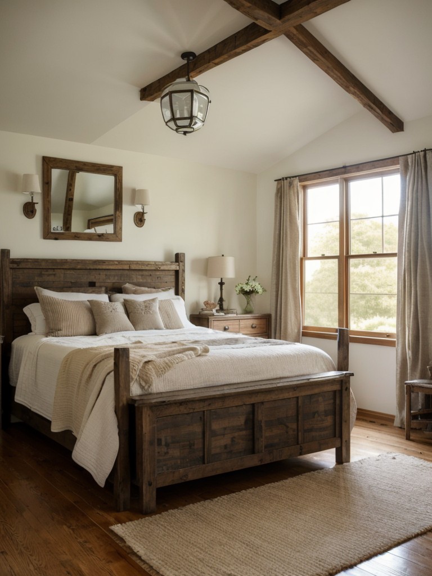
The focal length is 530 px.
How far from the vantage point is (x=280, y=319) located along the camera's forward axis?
5887 mm

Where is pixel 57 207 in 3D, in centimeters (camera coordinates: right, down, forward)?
(-145, -74, 487)

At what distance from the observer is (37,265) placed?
4715 mm

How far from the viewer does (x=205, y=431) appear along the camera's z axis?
3000 mm

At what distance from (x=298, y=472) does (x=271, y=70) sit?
3236 mm

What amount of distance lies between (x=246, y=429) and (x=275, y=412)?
0.24 metres

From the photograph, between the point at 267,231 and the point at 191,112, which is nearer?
the point at 191,112

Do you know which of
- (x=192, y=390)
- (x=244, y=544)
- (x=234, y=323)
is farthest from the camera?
(x=234, y=323)

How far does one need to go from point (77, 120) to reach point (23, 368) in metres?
2.18

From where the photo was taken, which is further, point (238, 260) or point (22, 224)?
point (238, 260)

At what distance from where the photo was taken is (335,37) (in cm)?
412

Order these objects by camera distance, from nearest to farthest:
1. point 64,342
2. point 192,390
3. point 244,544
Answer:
1. point 244,544
2. point 192,390
3. point 64,342

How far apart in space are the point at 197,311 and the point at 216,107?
2144 millimetres

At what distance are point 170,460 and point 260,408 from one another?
2.14ft

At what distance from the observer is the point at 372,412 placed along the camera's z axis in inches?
199

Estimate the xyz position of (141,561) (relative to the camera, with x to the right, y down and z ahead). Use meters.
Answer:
(-0.32, 1.18, 2.29)

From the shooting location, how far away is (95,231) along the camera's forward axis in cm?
510

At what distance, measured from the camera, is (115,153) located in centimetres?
524

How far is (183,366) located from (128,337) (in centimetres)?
121

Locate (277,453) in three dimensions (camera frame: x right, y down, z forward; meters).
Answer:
(0.38, 1.02, 3.30)

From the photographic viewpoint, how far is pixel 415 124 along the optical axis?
4.76 meters

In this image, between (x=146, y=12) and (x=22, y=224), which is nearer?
(x=146, y=12)

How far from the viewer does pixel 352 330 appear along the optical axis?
5312 millimetres
